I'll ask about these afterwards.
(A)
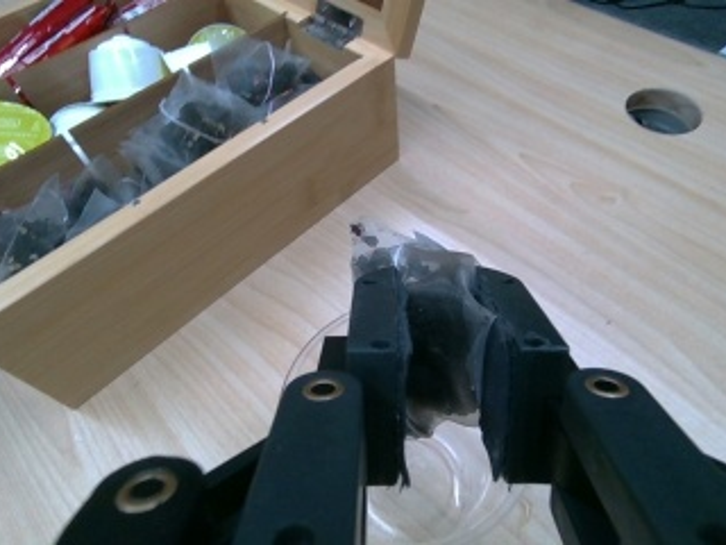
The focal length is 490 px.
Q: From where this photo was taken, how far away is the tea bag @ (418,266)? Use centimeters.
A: Around 9 cm
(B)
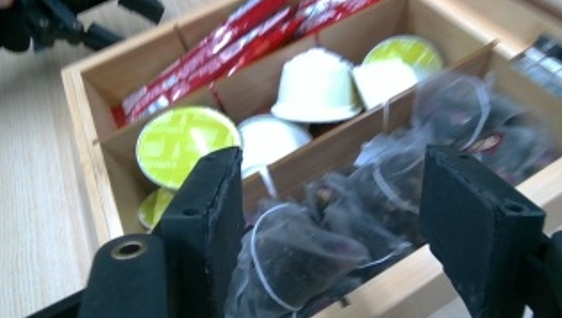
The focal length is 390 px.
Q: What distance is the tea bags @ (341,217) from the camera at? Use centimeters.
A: Around 18 cm
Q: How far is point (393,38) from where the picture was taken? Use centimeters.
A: Around 23 cm
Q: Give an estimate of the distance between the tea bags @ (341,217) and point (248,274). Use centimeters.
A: Around 5 cm
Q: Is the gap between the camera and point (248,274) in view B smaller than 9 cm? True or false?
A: False
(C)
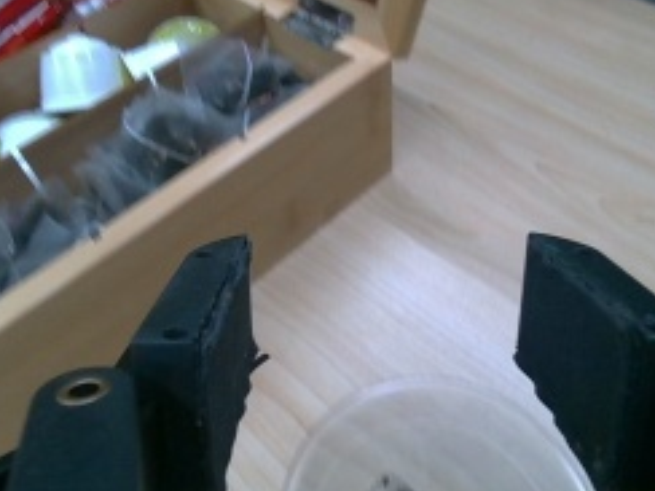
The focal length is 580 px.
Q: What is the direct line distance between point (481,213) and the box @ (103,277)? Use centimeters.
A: Around 19 cm
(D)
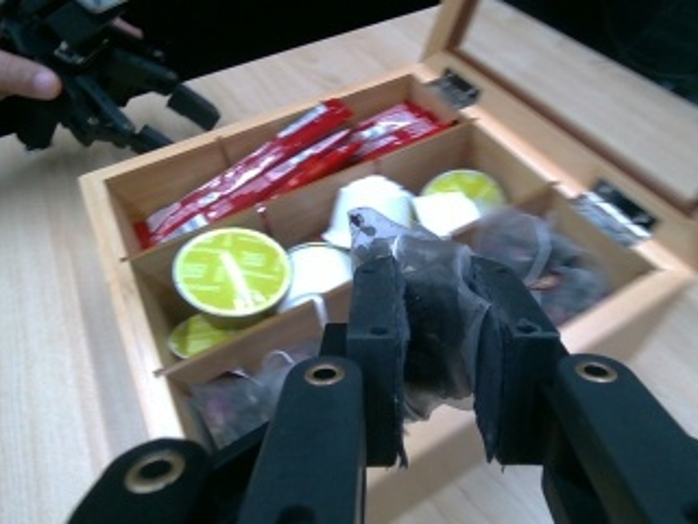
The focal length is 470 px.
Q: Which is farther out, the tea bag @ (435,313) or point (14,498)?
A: Point (14,498)
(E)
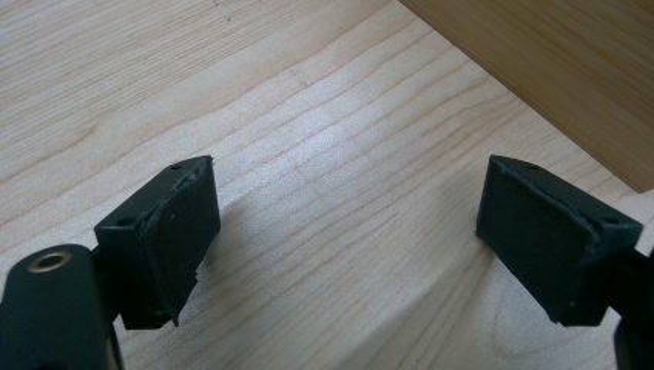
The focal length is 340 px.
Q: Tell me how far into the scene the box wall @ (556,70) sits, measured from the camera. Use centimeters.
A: Around 10 cm
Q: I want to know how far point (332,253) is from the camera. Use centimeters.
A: Around 10 cm
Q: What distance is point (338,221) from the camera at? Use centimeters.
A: Around 10 cm
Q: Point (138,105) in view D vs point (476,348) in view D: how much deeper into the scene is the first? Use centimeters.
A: Around 38 cm
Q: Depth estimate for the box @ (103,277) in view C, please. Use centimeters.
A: Around 21 cm
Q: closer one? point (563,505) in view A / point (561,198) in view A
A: Point (563,505) in view A
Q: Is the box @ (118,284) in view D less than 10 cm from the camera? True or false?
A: False
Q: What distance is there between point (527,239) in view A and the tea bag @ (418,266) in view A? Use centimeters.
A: Around 20 cm
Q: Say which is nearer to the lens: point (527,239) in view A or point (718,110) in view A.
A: Point (527,239) in view A
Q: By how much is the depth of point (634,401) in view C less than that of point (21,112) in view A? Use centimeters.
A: 20 cm
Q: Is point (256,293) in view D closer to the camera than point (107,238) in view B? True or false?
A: False
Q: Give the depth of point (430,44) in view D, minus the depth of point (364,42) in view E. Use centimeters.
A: 19 cm
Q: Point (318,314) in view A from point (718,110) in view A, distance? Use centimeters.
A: Around 30 cm
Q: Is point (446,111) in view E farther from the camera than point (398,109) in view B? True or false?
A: False
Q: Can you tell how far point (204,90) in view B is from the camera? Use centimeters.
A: Around 22 cm
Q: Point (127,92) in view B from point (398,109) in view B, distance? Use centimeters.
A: Around 19 cm
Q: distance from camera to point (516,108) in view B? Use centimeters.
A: Around 18 cm
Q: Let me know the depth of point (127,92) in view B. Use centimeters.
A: Around 28 cm
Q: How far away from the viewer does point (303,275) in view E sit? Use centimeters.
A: Around 9 cm
